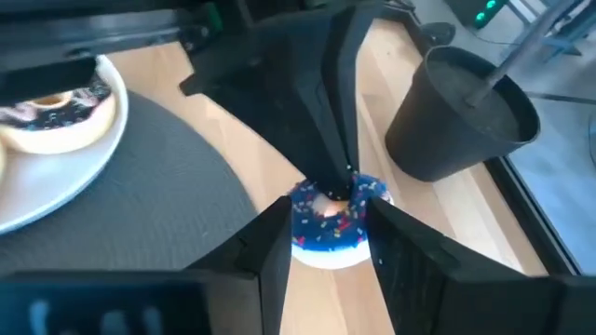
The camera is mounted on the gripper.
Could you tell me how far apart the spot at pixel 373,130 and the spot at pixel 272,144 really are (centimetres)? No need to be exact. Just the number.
24

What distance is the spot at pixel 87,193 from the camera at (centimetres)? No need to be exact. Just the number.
21

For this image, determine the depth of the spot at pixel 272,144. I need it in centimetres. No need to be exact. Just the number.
13

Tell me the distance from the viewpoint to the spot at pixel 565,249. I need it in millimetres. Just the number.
311

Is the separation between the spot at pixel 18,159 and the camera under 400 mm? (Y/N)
Y

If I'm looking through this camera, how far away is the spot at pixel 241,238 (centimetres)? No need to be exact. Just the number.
7

